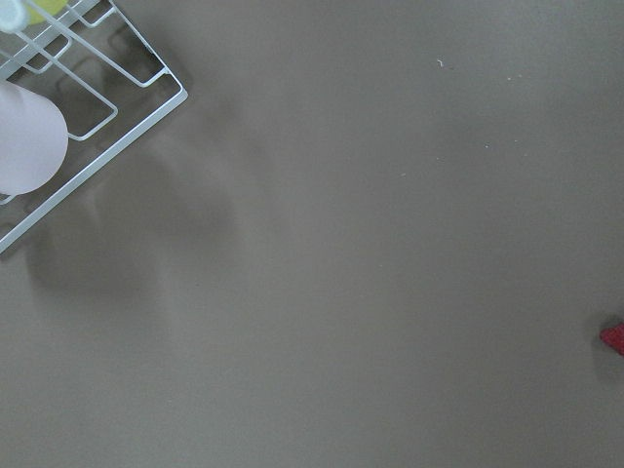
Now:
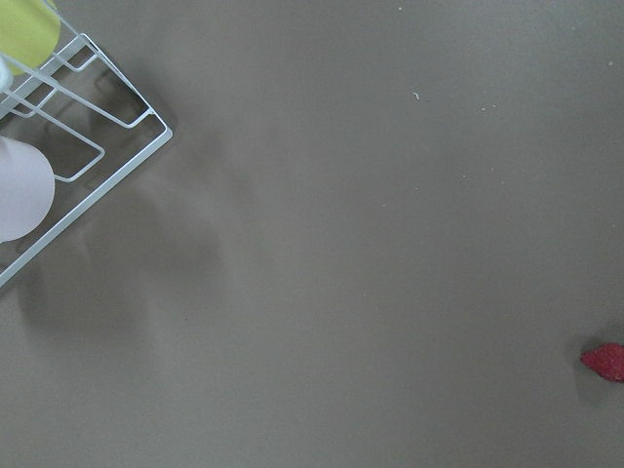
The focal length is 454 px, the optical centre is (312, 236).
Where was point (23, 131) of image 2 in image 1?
[36, 86]
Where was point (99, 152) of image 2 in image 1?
[113, 111]
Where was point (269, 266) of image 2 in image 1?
[284, 233]
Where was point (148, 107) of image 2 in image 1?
[163, 66]
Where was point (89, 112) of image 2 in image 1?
[102, 70]
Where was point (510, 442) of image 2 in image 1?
[524, 417]
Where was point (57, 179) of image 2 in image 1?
[69, 137]
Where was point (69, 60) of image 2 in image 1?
[84, 15]
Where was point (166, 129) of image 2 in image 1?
[181, 89]
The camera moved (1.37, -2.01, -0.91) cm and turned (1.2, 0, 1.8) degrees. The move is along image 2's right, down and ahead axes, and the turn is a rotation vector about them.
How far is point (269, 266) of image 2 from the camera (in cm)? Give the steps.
Match in image 1: (284, 233)
Lens distortion: small
With the camera's turn undone = (284, 233) rotated by (-1.2, 0, -1.8) degrees = (284, 243)
Disparity in y = 243 - 266 = -23 px
Pixels from centre = 243 - 236 = 7 px
Depth = (focal length * move down - pixels from centre * move ahead) / disparity = (454 * (-2.01) - 7 * (-0.91)) / (-23) = (-912.54 - (-6.37)) / (-23) = -906.17 / (-23) = 39.4 cm
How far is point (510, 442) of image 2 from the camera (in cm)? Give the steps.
Match in image 1: (524, 417)
Lens distortion: small
With the camera's turn undone = (524, 417) rotated by (-1.2, 0, -1.8) degrees = (532, 421)
Disparity in x = 532 - 510 = 22 px
Pixels from centre = 532 - 312 = 220 px
Depth = (focal length * move right - pixels from centre * move ahead) / disparity = (454 * 1.37 - 220 * (-0.91)) / 22 = (621.98 - (-200.2)) / 22 = 822.18 / 22 = 37.4 cm
